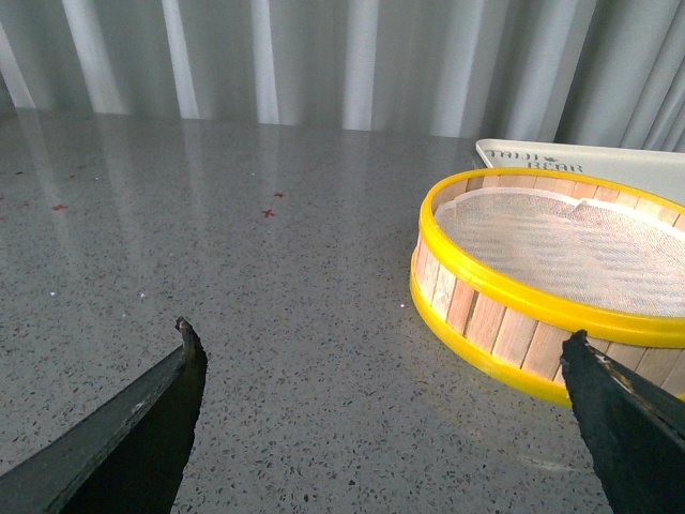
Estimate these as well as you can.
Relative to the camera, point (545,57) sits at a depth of 634 millimetres.
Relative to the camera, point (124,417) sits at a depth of 71 millimetres.
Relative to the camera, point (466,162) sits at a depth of 639 millimetres.
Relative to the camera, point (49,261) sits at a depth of 344 millimetres.
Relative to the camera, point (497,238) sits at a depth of 351 millimetres.
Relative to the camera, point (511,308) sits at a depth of 232 millimetres.
